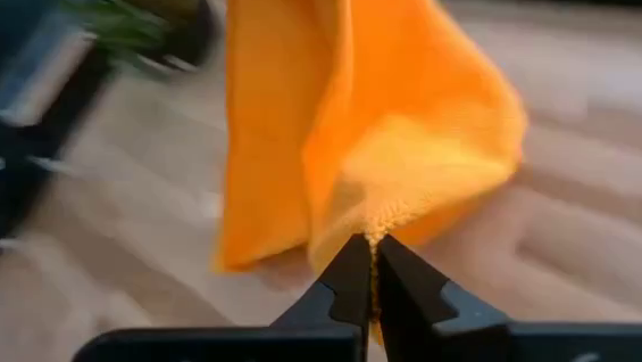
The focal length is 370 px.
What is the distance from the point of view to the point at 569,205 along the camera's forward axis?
0.708ft

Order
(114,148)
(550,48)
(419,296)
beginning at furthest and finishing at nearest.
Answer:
(114,148)
(550,48)
(419,296)

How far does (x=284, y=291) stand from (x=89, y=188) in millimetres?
292

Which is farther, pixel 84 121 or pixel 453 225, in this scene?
pixel 84 121

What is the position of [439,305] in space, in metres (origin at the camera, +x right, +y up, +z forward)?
(0.021, -0.022, 0.063)

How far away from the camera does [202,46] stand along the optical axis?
0.417 meters

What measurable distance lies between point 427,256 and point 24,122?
0.543 metres

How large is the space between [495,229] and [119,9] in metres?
0.371

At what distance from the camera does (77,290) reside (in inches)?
14.78

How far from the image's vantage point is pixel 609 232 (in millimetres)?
202

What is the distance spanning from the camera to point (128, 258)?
0.361m

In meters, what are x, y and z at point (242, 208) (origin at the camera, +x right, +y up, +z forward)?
(-0.054, -0.020, 0.261)

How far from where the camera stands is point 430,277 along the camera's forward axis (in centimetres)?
7.5

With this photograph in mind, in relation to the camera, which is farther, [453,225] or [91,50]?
[91,50]

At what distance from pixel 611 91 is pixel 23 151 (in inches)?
23.62

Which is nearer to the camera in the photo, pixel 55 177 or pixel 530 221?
pixel 530 221

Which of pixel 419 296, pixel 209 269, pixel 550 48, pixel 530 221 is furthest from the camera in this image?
pixel 209 269

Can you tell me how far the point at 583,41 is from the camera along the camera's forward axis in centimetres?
24.9

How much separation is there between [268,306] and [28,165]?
382mm

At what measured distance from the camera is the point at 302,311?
63mm

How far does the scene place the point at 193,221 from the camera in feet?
1.125

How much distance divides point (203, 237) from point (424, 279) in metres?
0.287

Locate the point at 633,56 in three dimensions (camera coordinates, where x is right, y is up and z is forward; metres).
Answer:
(0.206, 0.082, 0.231)
